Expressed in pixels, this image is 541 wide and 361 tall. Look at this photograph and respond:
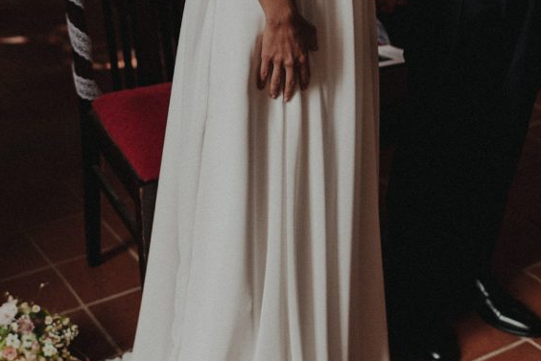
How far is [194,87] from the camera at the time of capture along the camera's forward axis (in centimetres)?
189

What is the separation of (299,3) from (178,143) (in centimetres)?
44

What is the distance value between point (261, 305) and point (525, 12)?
1.01m

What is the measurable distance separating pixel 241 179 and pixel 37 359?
0.83 m

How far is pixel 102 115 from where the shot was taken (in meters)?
2.44

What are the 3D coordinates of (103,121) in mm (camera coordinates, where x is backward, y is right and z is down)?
(-2445, -479, -169)

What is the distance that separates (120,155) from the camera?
2371 mm

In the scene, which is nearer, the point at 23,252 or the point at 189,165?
the point at 189,165

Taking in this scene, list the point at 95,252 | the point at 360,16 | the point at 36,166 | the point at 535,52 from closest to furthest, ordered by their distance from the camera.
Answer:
the point at 360,16
the point at 535,52
the point at 95,252
the point at 36,166

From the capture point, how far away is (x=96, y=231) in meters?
2.84

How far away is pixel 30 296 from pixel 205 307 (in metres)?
1.00

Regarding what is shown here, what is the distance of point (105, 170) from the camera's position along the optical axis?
3.42 m

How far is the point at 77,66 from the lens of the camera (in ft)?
8.54

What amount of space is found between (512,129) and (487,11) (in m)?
0.37

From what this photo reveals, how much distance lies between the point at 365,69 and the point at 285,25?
0.29 m

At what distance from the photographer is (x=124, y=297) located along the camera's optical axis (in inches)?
109

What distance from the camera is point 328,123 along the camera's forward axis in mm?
1900

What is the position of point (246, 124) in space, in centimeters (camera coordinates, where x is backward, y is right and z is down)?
(-180, -5, -12)

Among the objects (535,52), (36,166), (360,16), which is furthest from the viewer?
(36,166)

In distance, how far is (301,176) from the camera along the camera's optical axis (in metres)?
1.92

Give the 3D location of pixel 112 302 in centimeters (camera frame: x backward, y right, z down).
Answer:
(-273, -50, 39)

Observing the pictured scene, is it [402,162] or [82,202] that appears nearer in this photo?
[402,162]
